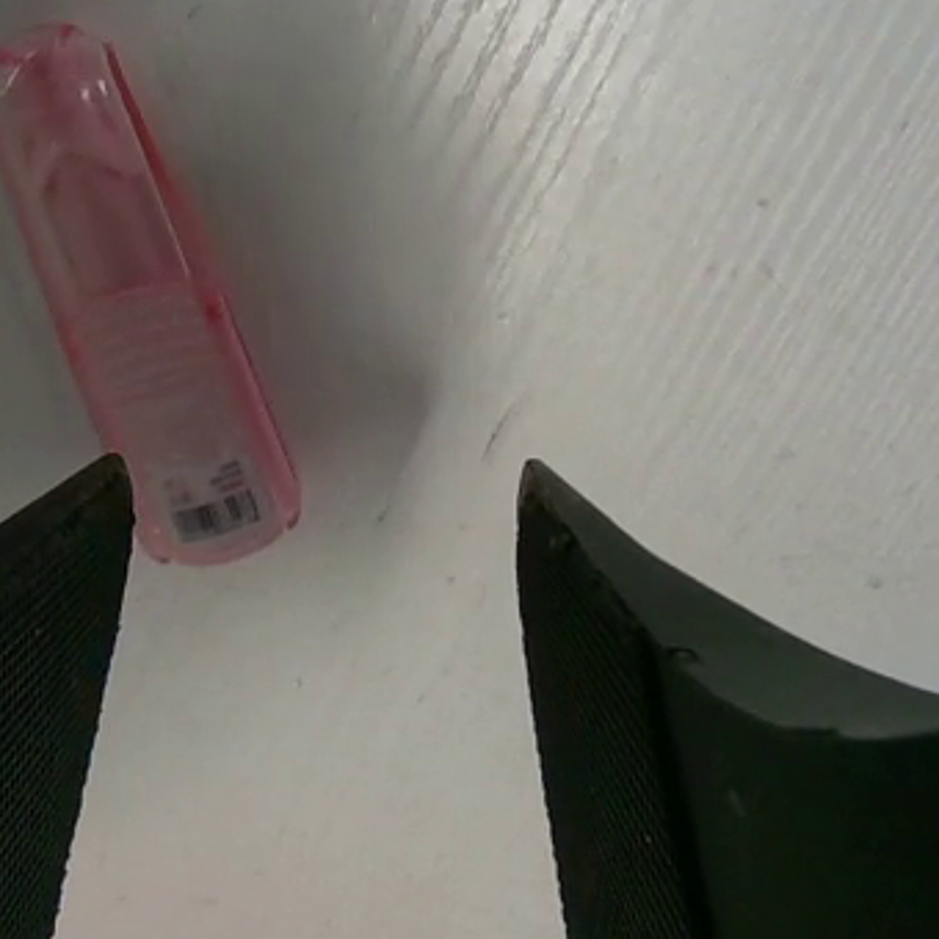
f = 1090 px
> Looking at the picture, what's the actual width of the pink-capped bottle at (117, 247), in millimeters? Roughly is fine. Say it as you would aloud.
twenty-four millimetres
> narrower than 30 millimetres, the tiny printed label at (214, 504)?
yes
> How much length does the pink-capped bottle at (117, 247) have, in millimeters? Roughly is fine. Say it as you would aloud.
eighty-three millimetres
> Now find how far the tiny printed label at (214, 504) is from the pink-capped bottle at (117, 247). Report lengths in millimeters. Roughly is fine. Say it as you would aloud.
forty-three millimetres
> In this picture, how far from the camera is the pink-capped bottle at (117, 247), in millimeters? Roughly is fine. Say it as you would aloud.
one hundred fifty-three millimetres
